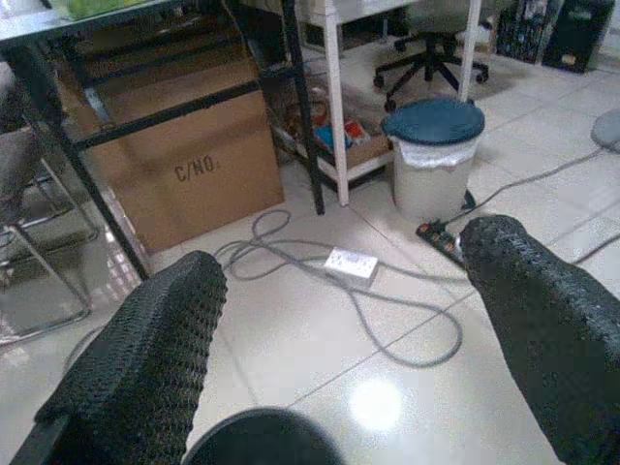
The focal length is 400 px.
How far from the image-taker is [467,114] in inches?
42.90

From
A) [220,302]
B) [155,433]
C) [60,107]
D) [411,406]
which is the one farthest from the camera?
[60,107]

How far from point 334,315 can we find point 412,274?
0.250 m

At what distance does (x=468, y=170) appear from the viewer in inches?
44.77

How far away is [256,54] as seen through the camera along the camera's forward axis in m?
1.029

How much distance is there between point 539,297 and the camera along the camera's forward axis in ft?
0.224

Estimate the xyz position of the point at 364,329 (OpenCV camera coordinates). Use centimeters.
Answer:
(13.0, 24.4, 98.8)

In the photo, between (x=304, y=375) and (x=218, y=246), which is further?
(x=218, y=246)

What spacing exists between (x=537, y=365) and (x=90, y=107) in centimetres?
109.1

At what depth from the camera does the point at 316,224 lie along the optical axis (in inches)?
50.97

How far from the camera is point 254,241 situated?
4.142 feet

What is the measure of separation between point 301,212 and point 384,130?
39.6 centimetres

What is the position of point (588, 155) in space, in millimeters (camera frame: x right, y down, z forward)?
(979, -273, 1396)

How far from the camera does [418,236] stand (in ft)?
3.936

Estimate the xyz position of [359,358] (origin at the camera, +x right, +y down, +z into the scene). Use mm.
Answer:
(111, 299, 933)

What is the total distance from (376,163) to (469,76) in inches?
17.00

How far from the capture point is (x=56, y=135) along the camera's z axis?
83.0 cm

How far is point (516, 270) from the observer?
0.076 metres

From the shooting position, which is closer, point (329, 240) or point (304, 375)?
point (304, 375)

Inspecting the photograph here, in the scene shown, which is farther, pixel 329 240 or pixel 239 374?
pixel 329 240

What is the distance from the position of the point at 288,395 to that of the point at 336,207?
0.654 metres

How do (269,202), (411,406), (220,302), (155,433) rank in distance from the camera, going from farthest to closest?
(269,202) → (411,406) → (220,302) → (155,433)

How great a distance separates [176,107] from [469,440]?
0.968 meters
